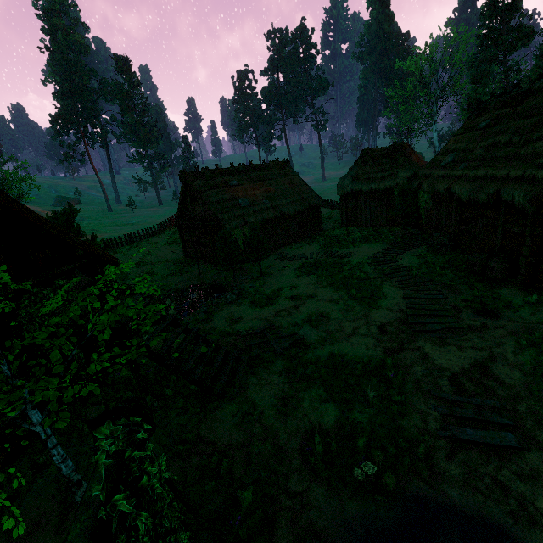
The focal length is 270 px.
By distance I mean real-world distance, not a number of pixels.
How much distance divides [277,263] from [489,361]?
15.0 metres

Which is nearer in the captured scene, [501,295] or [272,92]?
[501,295]

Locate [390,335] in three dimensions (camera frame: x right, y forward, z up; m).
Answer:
(3.88, 8.83, -2.08)

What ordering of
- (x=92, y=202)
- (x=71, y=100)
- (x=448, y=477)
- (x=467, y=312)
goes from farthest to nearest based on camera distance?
1. (x=92, y=202)
2. (x=71, y=100)
3. (x=467, y=312)
4. (x=448, y=477)

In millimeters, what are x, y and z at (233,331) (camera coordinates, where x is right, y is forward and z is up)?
(-1411, 10148, -2236)

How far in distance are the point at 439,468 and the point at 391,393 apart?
1.59 m

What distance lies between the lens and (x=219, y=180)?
926 inches

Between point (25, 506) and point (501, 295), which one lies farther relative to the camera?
point (501, 295)

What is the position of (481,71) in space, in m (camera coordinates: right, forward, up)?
(29.66, 38.34, 28.22)

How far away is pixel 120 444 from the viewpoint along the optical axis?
6.83 ft

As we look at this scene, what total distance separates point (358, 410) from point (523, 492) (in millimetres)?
2711

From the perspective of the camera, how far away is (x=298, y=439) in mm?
5871

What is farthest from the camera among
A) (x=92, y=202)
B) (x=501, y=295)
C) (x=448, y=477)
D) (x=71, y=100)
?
(x=92, y=202)

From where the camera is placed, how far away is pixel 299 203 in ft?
86.1

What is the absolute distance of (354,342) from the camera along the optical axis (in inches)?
348

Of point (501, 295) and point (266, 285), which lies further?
point (266, 285)

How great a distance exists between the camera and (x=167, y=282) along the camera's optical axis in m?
21.3

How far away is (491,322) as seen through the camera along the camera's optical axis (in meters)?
8.72

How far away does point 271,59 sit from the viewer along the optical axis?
6506cm

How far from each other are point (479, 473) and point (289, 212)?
2259 cm

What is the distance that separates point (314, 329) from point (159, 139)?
239 ft

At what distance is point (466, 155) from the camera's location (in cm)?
1532

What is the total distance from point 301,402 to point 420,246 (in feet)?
46.5
